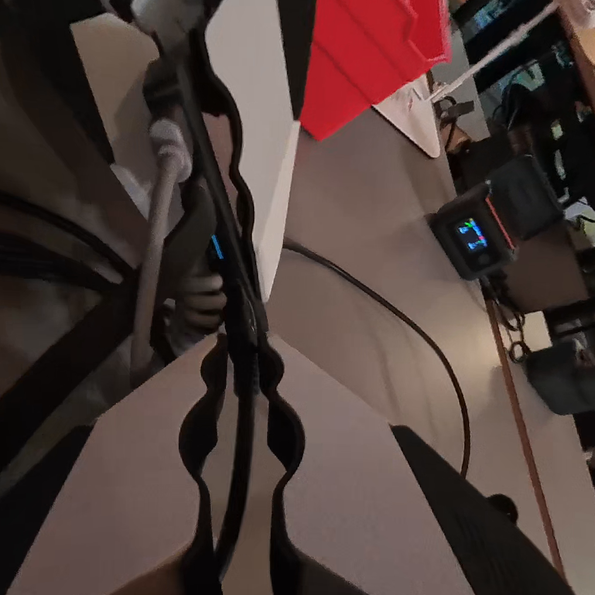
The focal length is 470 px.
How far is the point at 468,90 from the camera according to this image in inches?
30.88

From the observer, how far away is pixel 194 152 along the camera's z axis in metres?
0.14

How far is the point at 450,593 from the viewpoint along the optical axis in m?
0.06

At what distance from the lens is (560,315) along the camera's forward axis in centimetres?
202.3

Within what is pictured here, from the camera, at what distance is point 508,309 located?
22.78 inches

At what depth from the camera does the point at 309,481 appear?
7.9 cm

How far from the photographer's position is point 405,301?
0.41 metres

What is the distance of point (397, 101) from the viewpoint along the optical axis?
1.796ft

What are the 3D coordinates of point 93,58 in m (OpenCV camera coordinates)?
(-0.066, -0.073, 0.158)

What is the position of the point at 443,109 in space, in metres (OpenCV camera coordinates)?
(0.175, -0.224, 0.669)

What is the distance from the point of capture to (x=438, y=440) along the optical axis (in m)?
0.36

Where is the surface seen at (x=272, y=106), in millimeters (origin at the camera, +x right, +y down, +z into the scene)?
(-10, -61, 171)
